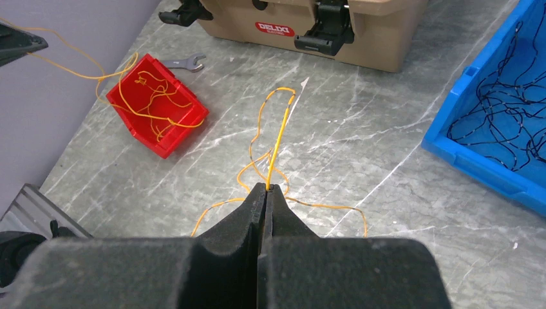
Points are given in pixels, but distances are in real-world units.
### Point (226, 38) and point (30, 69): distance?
Around 42.8 cm.

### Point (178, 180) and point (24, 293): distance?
Around 51.0 cm.

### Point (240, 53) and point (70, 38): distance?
Around 41.0 cm.

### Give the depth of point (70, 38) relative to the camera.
Around 63.6 cm.

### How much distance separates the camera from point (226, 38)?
Around 59.0 cm.

